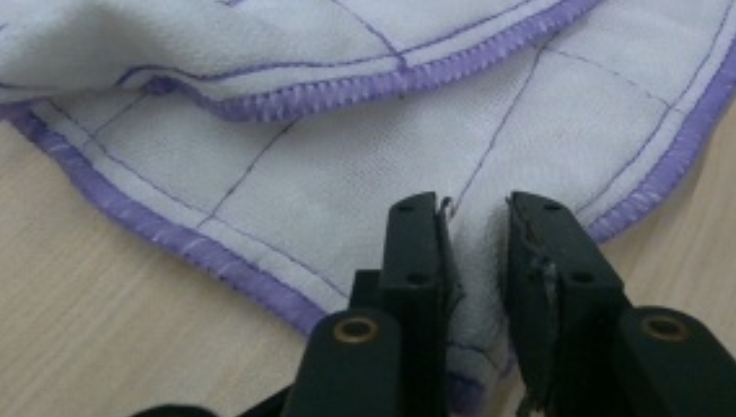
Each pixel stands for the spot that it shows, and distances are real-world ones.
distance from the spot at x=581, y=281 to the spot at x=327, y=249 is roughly 4.8 centimetres
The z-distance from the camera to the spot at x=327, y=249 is 10.5 centimetres.
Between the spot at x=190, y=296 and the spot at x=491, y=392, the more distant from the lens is the spot at x=190, y=296.
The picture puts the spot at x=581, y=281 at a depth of 7.3 centimetres.
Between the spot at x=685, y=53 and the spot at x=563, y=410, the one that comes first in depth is the spot at x=563, y=410.
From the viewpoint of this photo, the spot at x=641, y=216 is 11.8 centimetres away.
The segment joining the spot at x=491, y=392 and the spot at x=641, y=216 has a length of 5.7 centimetres.
